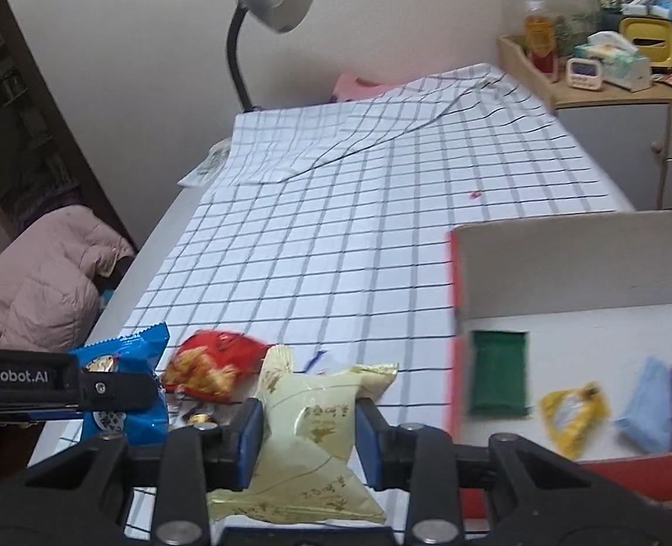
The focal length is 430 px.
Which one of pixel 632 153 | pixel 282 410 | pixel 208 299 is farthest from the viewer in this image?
pixel 632 153

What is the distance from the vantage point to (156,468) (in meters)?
0.08

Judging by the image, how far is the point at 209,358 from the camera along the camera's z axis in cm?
38.5

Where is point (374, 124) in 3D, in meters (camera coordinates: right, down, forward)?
(0.081, -0.306, 0.860)

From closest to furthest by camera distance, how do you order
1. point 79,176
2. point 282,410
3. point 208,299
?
point 282,410 → point 208,299 → point 79,176

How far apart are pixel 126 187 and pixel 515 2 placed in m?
1.23

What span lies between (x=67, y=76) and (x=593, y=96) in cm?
136.7

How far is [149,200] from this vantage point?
4.292 feet

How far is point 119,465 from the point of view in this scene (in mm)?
72

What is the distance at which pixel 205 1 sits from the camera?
91.9 centimetres

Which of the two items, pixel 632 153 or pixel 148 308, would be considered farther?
pixel 632 153

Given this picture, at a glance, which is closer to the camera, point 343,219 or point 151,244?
point 343,219

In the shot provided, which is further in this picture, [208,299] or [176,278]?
[176,278]

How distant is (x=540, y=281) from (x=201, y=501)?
0.38m

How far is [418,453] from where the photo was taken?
8.3cm

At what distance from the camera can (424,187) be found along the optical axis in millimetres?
636

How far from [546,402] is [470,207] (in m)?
0.32

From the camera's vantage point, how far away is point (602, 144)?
745 millimetres

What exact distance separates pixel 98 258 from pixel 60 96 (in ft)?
1.81

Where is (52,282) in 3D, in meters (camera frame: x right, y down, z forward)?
(-0.718, 0.011, 0.941)

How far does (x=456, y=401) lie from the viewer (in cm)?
24.3

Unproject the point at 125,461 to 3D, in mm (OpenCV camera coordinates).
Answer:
(-44, 39, 77)

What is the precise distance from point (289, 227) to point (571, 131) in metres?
0.58
